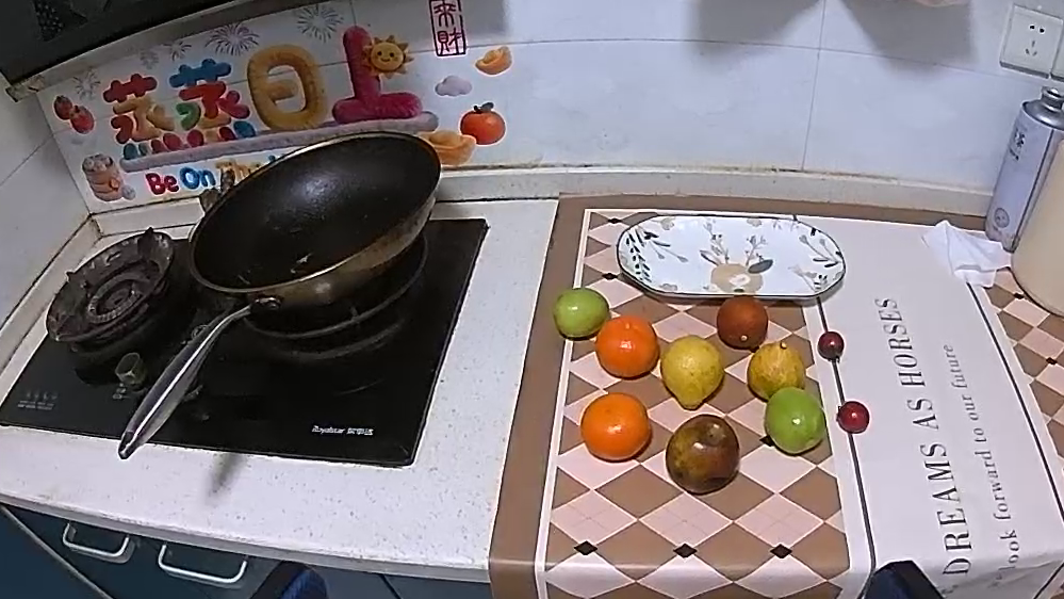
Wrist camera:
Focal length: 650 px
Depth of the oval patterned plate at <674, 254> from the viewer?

Roughly 77.2 cm from the viewpoint.

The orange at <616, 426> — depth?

Somewhere near 56.6 cm.

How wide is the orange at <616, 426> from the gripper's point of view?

It's about 5.9 cm across.

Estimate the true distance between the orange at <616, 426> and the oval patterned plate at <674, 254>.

Best guess: 29.1 cm.

